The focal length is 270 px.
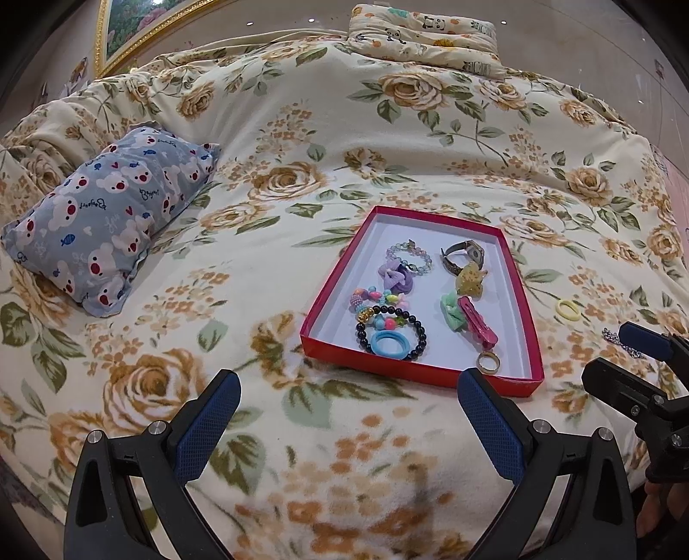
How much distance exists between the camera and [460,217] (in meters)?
0.446

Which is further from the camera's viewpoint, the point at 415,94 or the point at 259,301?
the point at 415,94

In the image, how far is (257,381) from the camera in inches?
9.20

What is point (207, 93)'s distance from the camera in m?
0.519

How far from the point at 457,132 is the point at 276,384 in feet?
2.199

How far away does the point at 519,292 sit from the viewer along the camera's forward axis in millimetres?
259

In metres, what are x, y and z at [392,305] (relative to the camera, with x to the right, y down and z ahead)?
(0.046, 0.011, 0.280)

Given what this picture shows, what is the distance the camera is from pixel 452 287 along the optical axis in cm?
30.2

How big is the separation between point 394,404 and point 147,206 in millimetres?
571

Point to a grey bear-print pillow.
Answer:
[107, 219]

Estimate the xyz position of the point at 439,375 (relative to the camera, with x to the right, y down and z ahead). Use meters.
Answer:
(0.069, 0.063, 0.191)

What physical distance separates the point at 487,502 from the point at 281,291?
0.297 metres

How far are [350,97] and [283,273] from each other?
19.13 inches

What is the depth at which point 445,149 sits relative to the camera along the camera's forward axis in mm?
549

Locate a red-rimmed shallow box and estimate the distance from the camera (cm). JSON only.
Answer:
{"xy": [335, 275], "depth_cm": 28.5}

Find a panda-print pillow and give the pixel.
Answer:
(424,34)

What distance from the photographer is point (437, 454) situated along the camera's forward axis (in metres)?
0.145

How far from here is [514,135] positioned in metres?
0.511

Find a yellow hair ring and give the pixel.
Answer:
[568,309]

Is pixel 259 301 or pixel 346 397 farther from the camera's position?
pixel 259 301

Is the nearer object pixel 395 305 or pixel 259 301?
pixel 395 305
